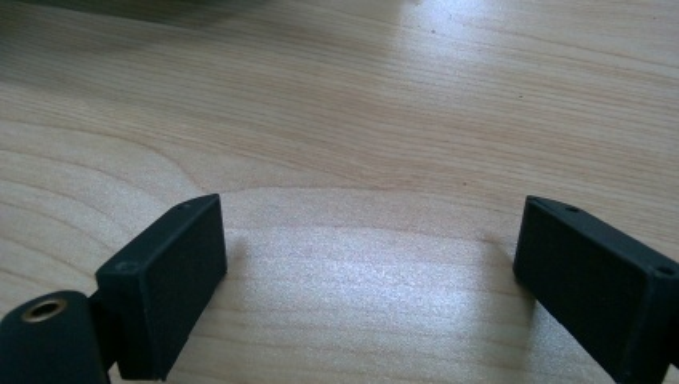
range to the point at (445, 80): 13.8 centimetres
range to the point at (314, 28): 15.1 centimetres
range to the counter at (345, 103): 13.2 centimetres
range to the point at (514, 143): 12.5 centimetres
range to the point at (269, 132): 12.5 centimetres
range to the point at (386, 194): 11.4 centimetres
